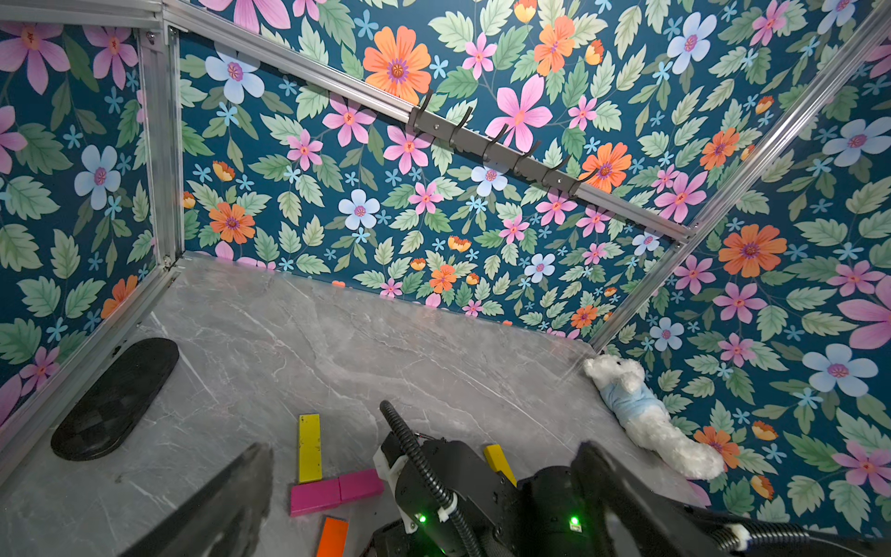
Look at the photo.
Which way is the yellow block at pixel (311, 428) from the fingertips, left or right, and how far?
174 millimeters to the left
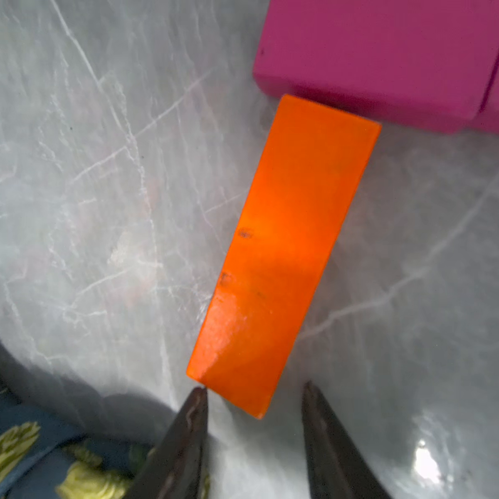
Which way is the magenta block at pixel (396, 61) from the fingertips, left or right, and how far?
38 millimeters to the right
